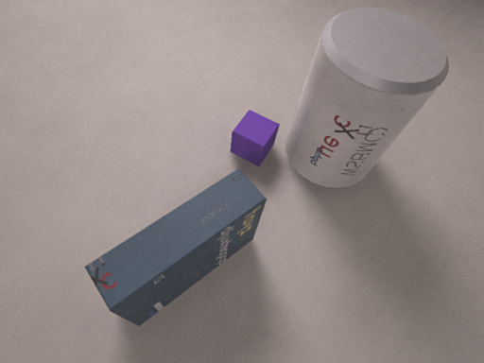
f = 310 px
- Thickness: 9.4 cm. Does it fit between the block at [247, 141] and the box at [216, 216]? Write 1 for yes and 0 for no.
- 0
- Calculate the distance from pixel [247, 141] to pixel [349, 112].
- 8.3 cm
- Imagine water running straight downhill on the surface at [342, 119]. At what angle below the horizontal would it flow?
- 90°
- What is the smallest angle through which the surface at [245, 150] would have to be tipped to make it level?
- 90°
